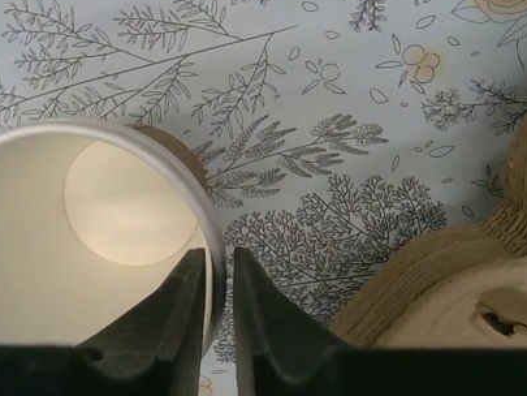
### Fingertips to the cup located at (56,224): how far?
9cm

